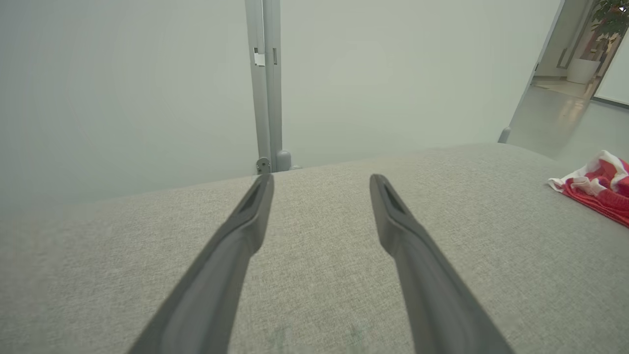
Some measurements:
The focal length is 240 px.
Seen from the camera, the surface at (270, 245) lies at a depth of 215 mm.
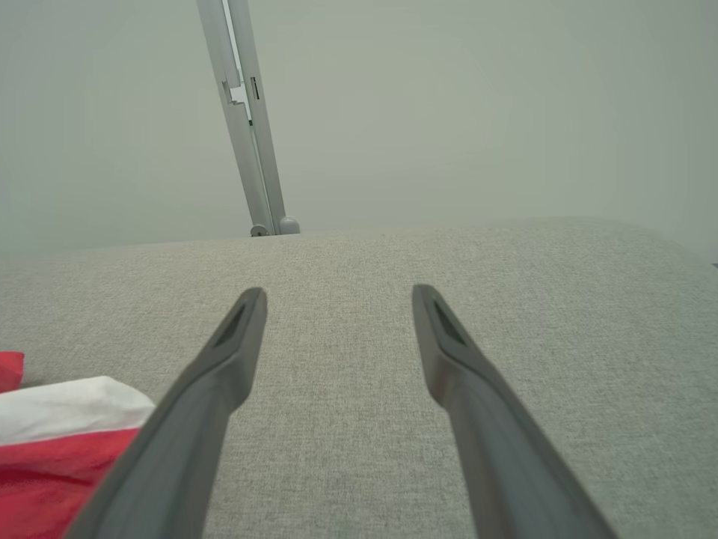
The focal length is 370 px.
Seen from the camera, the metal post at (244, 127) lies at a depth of 632 mm.
